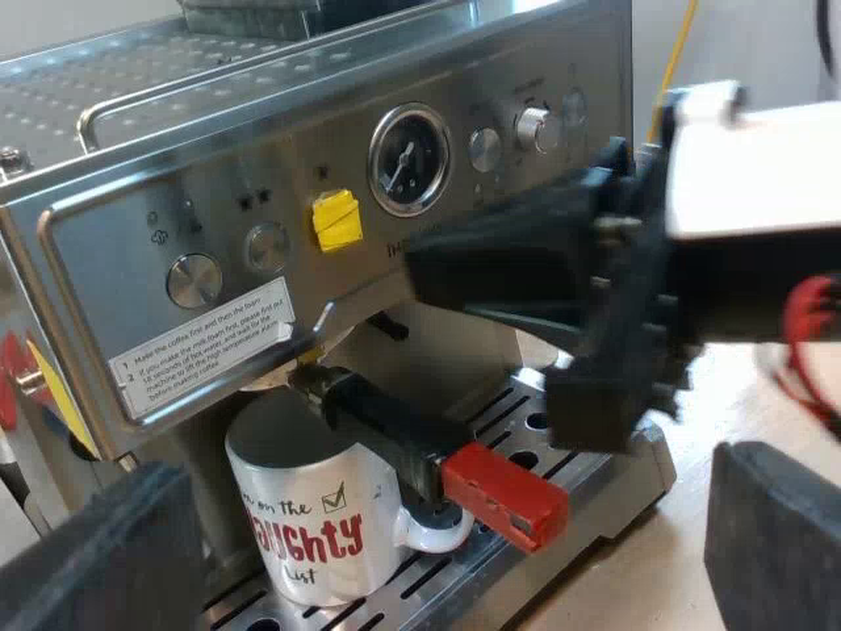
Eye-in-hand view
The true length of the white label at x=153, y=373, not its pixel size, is 6.9 cm.
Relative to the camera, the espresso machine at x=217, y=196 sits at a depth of 27.6 cm.
